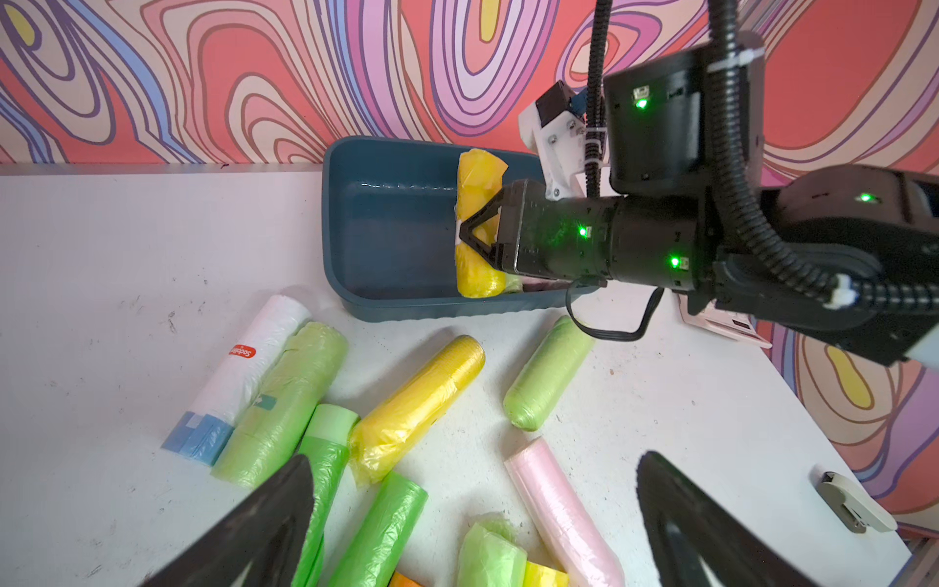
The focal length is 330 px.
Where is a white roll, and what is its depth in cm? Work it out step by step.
Location: (243, 365)
Edge pixels: (218, 366), (255, 391)
Size in the image = sqrt((255 - 218)**2 + (391 - 366)**2) = 45 px
True size ~ 3.9 cm
Distance from the camera = focal length * true size / size in the image = 330 * 3.9 / 45 = 28.6 cm
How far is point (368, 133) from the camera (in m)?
0.515
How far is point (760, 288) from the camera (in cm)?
16.5
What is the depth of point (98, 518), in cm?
24.9
